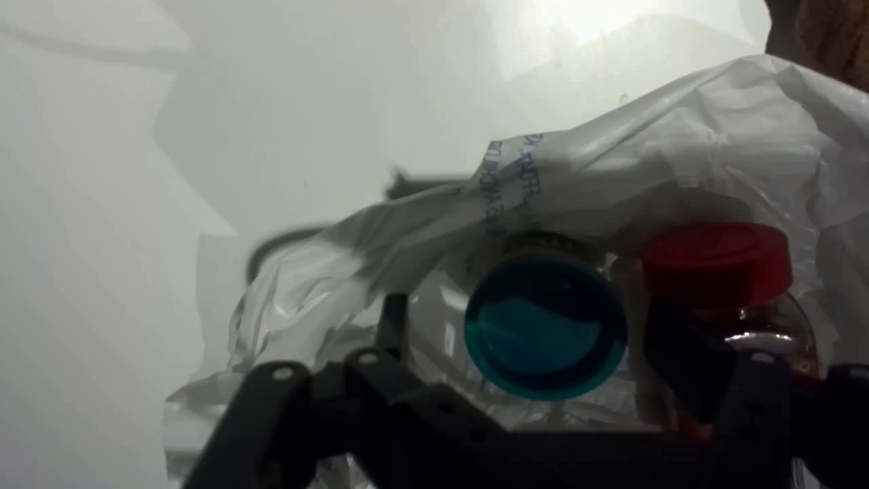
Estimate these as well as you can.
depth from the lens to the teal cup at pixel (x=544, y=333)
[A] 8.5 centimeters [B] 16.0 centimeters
B
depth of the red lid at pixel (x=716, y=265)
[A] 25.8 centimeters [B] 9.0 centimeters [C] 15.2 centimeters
C
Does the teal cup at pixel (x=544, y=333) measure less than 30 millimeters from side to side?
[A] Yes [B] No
B
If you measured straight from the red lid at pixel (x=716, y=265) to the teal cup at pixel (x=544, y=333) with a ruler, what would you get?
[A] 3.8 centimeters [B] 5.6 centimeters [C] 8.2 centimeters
B
